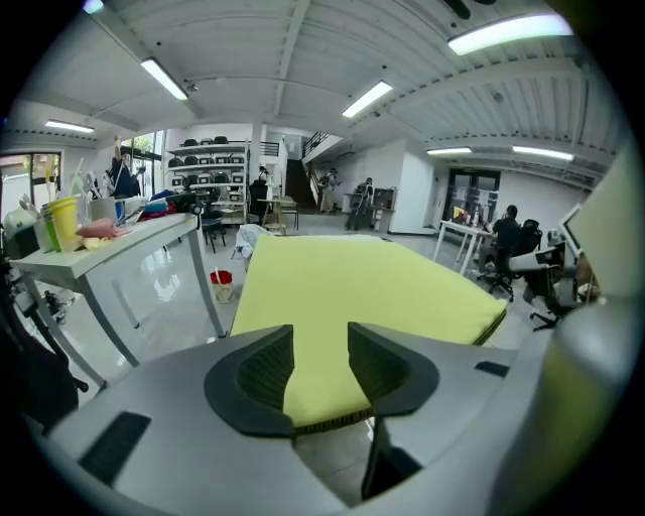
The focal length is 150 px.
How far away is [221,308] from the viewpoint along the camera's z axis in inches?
39.10

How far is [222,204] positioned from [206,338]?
288.4cm

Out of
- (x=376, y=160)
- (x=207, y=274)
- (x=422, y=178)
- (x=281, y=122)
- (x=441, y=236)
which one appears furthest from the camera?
(x=376, y=160)

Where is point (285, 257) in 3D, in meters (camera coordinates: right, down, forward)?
(-0.100, 0.016, 0.438)

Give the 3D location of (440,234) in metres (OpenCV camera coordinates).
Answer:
(1.799, -0.263, 1.891)

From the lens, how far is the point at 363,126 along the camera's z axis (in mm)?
2901

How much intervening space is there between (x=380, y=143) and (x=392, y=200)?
76.02 inches

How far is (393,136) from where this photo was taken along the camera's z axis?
3284 millimetres

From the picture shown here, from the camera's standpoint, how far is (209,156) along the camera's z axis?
2.468 metres

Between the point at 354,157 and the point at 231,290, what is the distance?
6.000 m

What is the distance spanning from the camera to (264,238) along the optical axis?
1.876 feet

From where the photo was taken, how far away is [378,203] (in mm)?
4331

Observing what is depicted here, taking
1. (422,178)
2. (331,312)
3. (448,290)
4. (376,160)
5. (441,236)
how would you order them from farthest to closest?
(376,160) > (422,178) > (441,236) > (448,290) > (331,312)

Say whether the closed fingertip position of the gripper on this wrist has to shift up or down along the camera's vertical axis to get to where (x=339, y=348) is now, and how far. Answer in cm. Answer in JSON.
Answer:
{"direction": "down", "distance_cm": 8.0}

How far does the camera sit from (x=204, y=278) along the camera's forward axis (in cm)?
61.3

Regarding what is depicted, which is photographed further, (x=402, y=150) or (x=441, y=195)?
(x=441, y=195)

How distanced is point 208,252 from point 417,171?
5205 millimetres

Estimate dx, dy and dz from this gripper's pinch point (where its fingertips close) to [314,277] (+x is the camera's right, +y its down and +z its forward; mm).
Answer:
(-19, 7, 243)

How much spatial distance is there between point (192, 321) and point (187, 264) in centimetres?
103.5

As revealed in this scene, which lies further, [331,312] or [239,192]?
[239,192]

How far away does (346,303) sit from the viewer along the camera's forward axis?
0.912ft

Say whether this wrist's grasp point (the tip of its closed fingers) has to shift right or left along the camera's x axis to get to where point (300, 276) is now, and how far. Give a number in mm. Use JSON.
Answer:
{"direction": "left", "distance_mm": 52}

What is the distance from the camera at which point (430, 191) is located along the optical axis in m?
3.996

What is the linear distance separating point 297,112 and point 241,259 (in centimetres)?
351.4

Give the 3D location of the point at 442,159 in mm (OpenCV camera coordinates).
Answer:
(4011, -3012, 3657)

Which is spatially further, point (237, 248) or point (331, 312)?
point (237, 248)

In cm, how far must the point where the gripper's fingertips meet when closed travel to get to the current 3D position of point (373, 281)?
27.9
